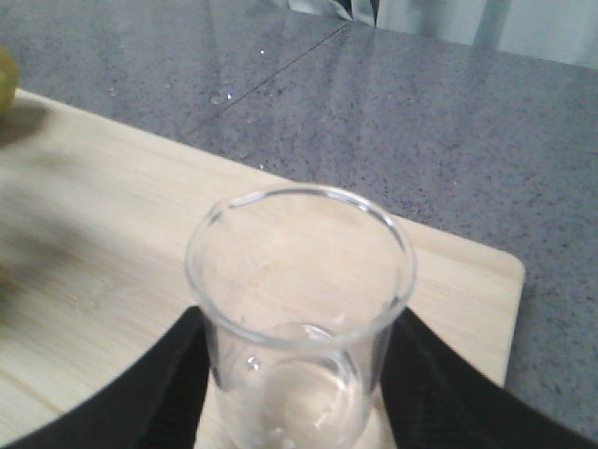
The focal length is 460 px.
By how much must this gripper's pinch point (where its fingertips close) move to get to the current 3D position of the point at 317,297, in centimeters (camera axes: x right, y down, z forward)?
(0.4, -0.7, 1.8)

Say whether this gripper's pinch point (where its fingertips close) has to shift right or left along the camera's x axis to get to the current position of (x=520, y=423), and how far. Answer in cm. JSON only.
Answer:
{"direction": "right", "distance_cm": 3.1}

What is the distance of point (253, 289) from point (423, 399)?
0.188ft

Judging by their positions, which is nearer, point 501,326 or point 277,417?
point 277,417

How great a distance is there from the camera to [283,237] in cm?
12.3

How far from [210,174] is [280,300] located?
13.2 centimetres

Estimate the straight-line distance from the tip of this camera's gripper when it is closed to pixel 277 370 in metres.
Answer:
0.011

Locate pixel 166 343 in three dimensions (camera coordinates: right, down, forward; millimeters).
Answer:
(-28, 26, 93)

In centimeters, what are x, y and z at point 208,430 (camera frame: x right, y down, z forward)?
(-2.9, 6.6, 14.2)

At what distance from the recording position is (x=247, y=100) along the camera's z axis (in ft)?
1.185

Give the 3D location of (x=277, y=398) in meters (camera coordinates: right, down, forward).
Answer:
(-0.007, 0.049, 0.123)

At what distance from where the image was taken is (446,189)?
27.9 centimetres

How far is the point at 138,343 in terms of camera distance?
0.542 ft

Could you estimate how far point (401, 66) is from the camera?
430 mm

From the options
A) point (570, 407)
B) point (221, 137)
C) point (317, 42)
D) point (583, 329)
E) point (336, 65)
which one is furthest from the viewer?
point (317, 42)

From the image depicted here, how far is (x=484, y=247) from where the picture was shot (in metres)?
0.212

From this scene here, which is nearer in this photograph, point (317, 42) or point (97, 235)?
point (97, 235)

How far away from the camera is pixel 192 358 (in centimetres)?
9.3

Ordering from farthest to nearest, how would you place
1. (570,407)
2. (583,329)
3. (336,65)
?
(336,65), (583,329), (570,407)

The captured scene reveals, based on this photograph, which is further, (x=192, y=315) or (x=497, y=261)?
(x=497, y=261)

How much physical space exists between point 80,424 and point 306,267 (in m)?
0.072

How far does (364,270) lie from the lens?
122 millimetres

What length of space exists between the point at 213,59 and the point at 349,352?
375 mm

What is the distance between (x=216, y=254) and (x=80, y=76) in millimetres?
328

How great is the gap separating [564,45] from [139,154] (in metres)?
0.422

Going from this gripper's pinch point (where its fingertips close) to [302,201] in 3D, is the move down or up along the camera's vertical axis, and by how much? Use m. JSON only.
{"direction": "up", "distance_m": 0.035}

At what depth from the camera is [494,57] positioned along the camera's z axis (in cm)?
45.8
